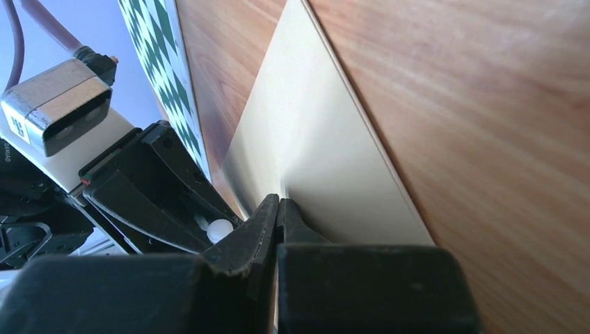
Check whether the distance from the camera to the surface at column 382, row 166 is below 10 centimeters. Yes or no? yes
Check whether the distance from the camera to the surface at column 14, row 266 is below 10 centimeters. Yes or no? no
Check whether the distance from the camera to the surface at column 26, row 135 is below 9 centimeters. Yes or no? no
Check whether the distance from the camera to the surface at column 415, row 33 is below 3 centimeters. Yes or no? no
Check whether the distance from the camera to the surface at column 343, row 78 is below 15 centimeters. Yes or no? yes
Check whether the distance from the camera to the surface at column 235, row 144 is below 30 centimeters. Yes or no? yes
